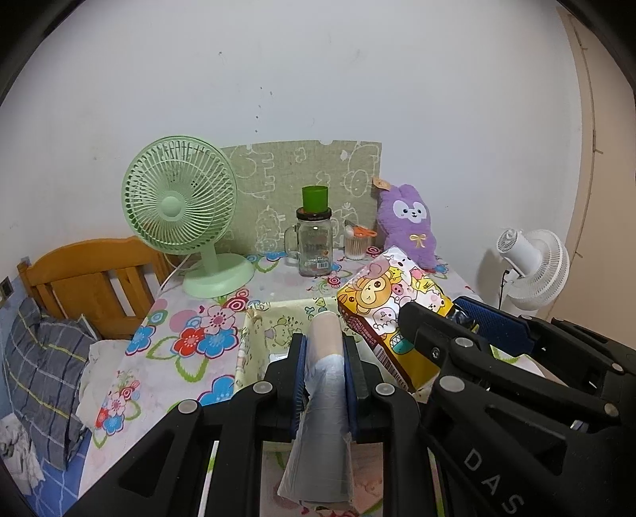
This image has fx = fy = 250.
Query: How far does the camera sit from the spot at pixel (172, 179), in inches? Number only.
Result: 11.9
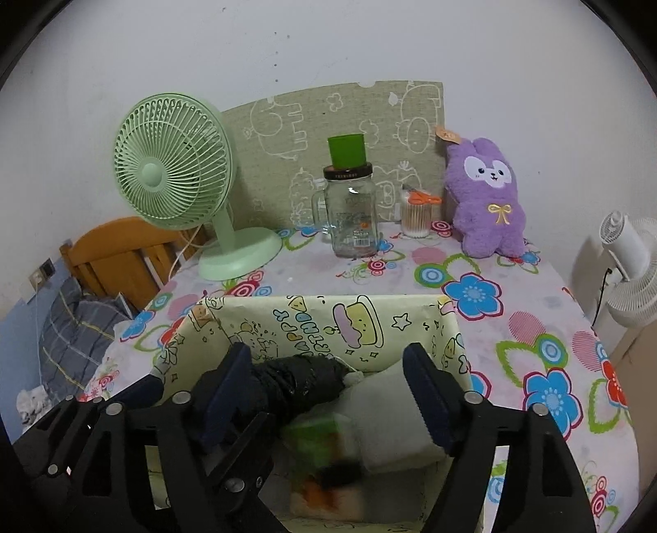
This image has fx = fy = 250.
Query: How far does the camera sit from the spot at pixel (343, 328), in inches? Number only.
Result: 7.0
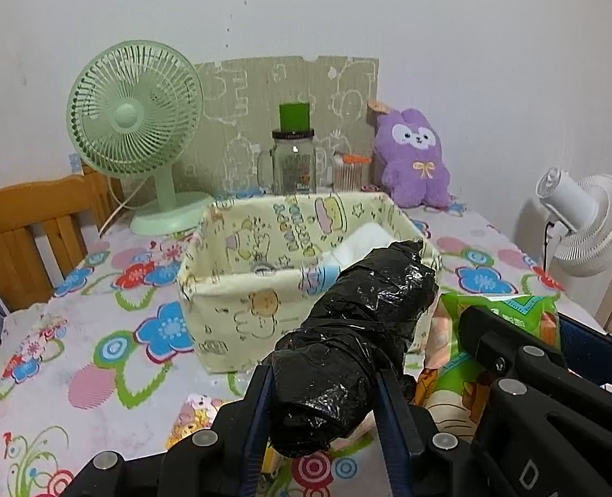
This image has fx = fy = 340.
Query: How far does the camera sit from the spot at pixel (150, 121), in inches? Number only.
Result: 16.3
